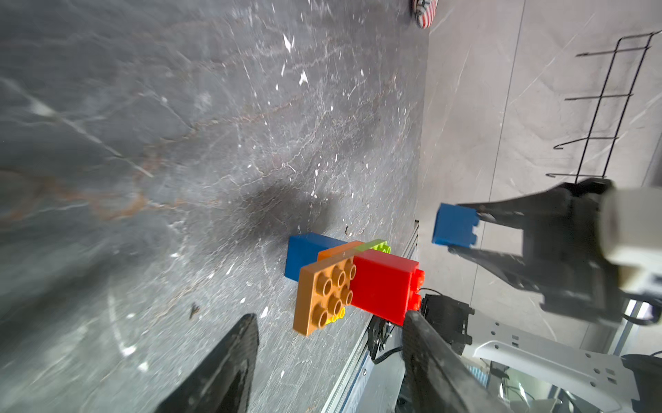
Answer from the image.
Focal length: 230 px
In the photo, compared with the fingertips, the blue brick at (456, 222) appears higher.
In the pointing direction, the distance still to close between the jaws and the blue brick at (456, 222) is 4.2 in.
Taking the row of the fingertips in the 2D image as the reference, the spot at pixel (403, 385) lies below it.
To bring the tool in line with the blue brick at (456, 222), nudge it right.
